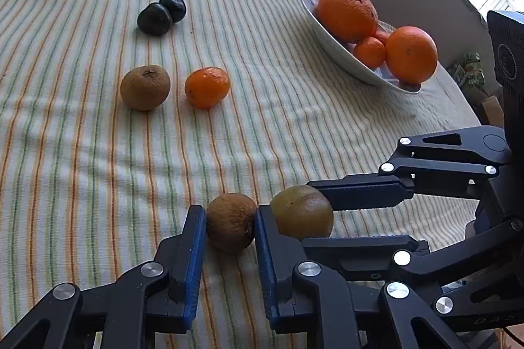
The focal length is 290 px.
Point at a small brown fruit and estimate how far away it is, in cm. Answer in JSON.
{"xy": [231, 221], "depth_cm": 11.8}
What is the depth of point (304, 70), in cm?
25.5
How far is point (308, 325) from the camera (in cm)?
6.5
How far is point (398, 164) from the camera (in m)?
0.137
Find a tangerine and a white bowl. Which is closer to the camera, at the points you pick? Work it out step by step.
Tangerine: pixel (208, 87), depth ≈ 16.6 cm
White bowl: pixel (331, 47), depth ≈ 26.4 cm
Compare the depths: 16.6 < 26.4
Closer: tangerine
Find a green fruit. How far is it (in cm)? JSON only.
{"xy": [302, 210], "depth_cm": 12.6}
